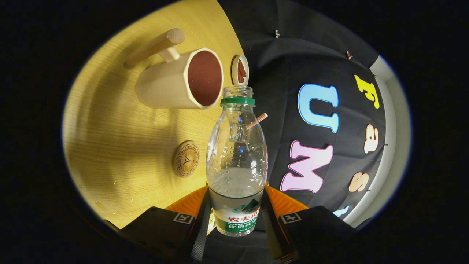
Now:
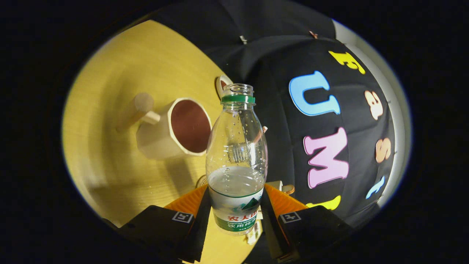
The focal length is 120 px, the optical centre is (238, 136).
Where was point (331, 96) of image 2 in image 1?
[335, 114]
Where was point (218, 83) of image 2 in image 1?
[236, 60]
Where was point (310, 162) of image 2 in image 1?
[290, 165]
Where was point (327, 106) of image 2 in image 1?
[327, 121]
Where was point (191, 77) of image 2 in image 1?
[213, 48]
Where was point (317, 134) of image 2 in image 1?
[307, 143]
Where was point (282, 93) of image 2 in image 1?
[290, 93]
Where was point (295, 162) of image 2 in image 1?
[277, 161]
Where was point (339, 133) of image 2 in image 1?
[327, 150]
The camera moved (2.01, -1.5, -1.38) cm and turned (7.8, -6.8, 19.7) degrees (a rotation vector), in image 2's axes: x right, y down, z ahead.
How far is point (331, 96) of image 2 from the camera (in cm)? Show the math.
In image 1: (335, 114)
Lens distortion: too large to triangulate
Estimated depth ≈ 52.6 cm
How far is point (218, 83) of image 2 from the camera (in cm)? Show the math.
In image 1: (236, 60)
Lens distortion: too large to triangulate
Estimated depth ≈ 51.9 cm
